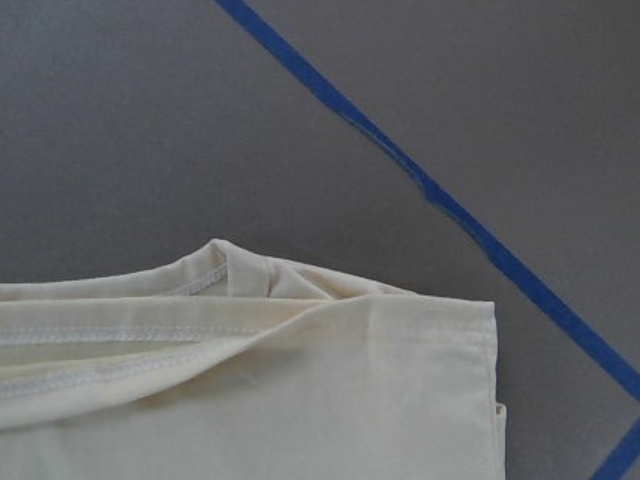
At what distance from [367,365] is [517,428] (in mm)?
73

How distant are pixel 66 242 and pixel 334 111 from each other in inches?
5.37

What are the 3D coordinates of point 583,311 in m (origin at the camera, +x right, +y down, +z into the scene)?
(0.120, 0.032, 0.321)

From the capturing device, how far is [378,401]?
0.978 ft

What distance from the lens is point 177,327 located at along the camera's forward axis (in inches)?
11.69

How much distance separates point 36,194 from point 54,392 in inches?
3.46

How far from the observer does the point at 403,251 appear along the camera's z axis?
31.8 centimetres

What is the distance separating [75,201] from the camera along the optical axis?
0.309 meters

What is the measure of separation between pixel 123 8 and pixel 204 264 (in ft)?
0.426

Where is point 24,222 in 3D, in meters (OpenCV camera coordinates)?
(-0.131, -0.008, 0.305)

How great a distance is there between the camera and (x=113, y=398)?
29.4cm

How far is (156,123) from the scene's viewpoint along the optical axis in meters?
0.318

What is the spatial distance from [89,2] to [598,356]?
0.288 m

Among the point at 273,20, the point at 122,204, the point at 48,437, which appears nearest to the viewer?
the point at 48,437

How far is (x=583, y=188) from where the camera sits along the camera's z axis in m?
0.331

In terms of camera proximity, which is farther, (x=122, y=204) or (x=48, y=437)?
(x=122, y=204)

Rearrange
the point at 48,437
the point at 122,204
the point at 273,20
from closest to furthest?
the point at 48,437, the point at 122,204, the point at 273,20

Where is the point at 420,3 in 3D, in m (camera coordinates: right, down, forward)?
(0.049, -0.116, 0.340)

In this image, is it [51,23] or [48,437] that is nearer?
[48,437]

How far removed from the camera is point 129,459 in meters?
0.290

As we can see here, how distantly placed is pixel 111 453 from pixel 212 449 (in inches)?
1.66

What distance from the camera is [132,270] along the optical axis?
12.04 inches

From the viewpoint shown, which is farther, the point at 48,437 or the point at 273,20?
the point at 273,20
